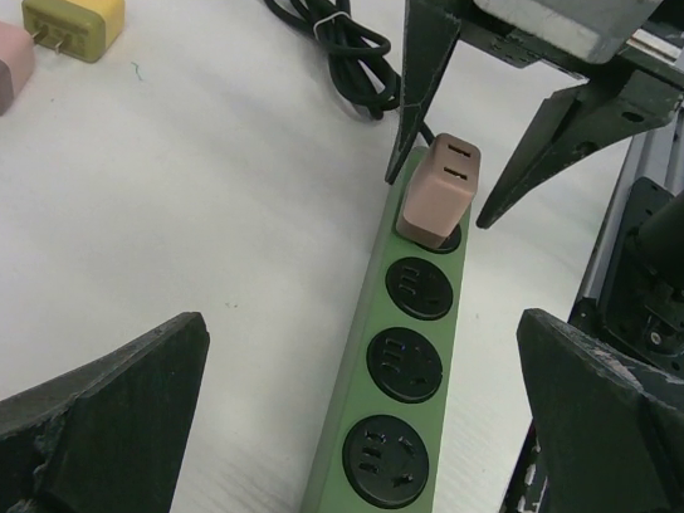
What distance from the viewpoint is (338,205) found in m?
0.33

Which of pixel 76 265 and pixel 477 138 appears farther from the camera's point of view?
pixel 477 138

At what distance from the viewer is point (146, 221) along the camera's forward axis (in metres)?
0.28

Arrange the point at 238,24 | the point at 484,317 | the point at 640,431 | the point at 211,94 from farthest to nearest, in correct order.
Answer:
1. the point at 238,24
2. the point at 211,94
3. the point at 484,317
4. the point at 640,431

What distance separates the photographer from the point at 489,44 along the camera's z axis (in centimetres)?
24.3

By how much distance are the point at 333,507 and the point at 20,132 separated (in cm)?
24.1

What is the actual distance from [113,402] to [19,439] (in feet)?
0.08

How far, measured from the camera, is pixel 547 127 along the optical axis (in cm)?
24.5

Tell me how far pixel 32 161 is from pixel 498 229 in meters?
0.28

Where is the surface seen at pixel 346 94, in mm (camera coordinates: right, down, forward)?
(4, -111, 374)

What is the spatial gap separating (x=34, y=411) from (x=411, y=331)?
18.8 centimetres

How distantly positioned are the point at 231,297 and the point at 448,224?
11.3cm

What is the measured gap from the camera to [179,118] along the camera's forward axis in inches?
12.90

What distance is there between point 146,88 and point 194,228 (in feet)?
0.35

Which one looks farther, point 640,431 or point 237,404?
point 237,404

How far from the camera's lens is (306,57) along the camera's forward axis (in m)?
0.41

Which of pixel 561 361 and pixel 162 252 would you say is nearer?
pixel 561 361

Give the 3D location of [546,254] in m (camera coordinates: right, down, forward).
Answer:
(0.141, -0.001, 0.367)

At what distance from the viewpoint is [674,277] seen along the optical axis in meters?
0.36

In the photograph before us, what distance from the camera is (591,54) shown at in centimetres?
18.3

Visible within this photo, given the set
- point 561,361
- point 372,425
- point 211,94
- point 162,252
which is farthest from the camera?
point 211,94

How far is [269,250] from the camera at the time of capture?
29.3 cm

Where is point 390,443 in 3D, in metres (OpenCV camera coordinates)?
(0.020, 0.075, 0.219)
